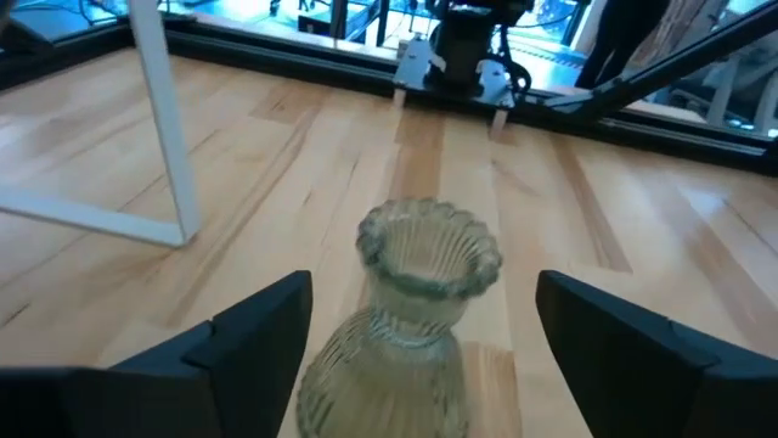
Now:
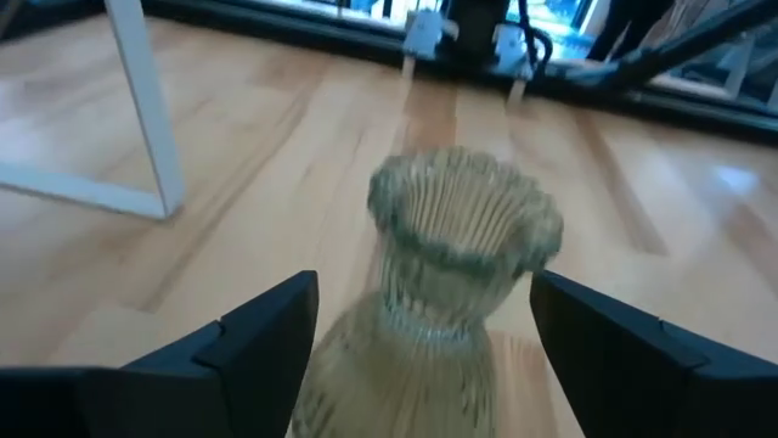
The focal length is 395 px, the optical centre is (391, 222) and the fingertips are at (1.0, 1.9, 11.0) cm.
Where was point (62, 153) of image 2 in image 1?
[88, 187]
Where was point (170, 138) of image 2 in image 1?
[187, 170]
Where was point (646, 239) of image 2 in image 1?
[611, 257]
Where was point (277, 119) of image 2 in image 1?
[279, 150]
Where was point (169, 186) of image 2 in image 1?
[188, 216]
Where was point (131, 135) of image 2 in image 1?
[151, 168]
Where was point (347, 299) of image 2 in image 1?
[344, 312]
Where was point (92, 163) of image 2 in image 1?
[117, 196]
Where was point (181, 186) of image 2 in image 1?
[197, 215]
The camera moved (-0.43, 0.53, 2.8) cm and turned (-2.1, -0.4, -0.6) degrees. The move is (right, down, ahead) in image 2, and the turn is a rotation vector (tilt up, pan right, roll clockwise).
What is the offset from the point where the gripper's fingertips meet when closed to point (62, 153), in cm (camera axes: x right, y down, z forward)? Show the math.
In image 1: (88, 187)
Lens distortion: small
With the camera's turn undone = (88, 187) rotated by (2.1, 0.4, 0.6) degrees = (92, 169)
Shift in x = 92 - 62 = 30 px
Pixels from centre = 92 - 391 = -299 px
Depth = (focal length × move right - pixels from centre × move ahead) / shift = (395 × (-0.43) - (-299) × 2.8) / 30 = (-169.85 - (-837.2)) / 30 = 667.35 / 30 = 22.2 cm
Right of the camera ≈ -18.8 cm
Down from the camera ≈ -3.9 cm
From the fingertips = (right, down, depth) - fingertips = (-18.8, -3.9, 22.2) - (1.0, 1.9, 11.0) = (-19.8, -5.8, 11.2) cm
Between the fingers? no
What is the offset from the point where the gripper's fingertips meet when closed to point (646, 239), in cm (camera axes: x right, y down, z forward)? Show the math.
In image 1: (611, 257)
Lens distortion: small
With the camera's turn undone = (611, 257) rotated by (2.1, 0.4, 0.6) degrees = (614, 245)
Shift in x = 614 - 646 = -32 px
Pixels from centre = 614 - 391 = 223 px
Depth = (focal length × move right - pixels from centre × move ahead) / shift = (395 × (-0.43) - 223 × 2.8) / (-32) = (-169.85 - 624.4) / (-32) = -794.25 / (-32) = 24.8 cm
Right of the camera ≈ 16.2 cm
Down from the camera ≈ 1.0 cm
From the fingertips = (right, down, depth) - fingertips = (16.2, 1.0, 24.8) - (1.0, 1.9, 11.0) = (15.2, -0.9, 13.8) cm
Between the fingers? no
